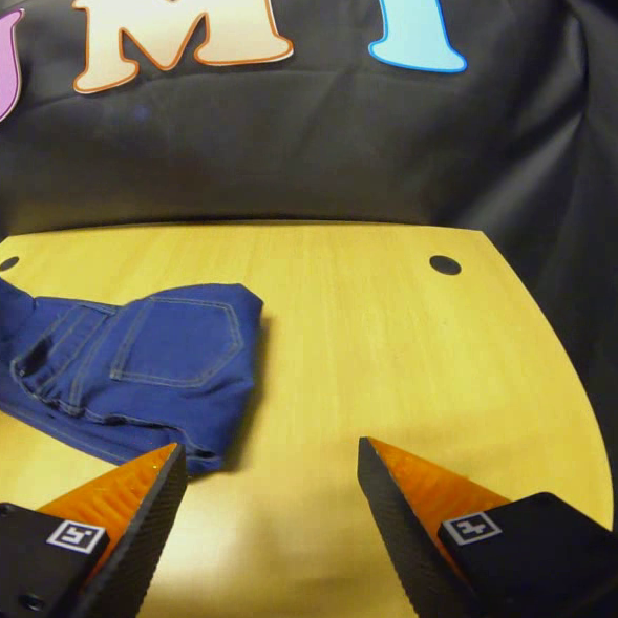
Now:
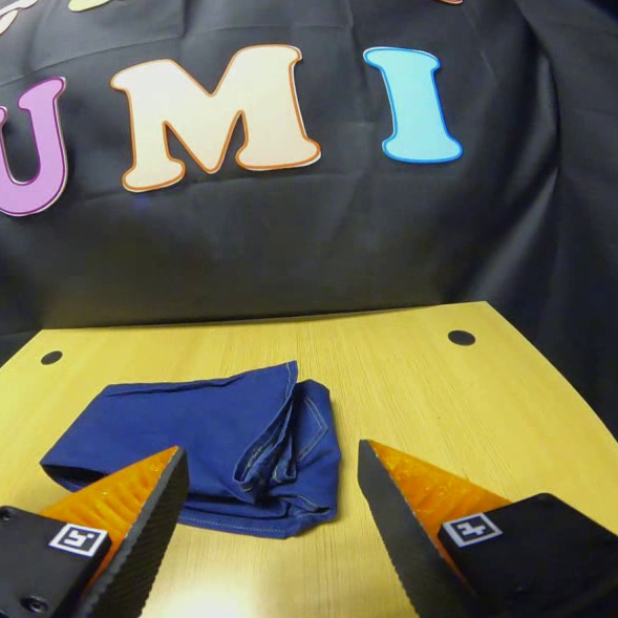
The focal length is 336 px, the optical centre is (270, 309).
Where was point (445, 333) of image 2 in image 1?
[427, 257]
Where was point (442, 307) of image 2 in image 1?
[429, 229]
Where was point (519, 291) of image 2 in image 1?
[524, 228]
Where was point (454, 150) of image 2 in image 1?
[457, 63]
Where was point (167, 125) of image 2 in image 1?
[123, 31]
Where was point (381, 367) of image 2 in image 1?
[340, 286]
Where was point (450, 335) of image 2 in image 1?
[433, 260]
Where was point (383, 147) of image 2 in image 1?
[369, 49]
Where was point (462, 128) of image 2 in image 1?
[468, 46]
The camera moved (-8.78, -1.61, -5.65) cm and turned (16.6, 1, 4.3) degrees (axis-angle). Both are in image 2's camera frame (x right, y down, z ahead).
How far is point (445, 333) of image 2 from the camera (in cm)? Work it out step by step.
Match in image 1: (427, 257)
Lens distortion: too large to triangulate
Depth ≈ 59.7 cm
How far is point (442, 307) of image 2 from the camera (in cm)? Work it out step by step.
Match in image 1: (429, 229)
Lens distortion: too large to triangulate
Depth ≈ 68.7 cm
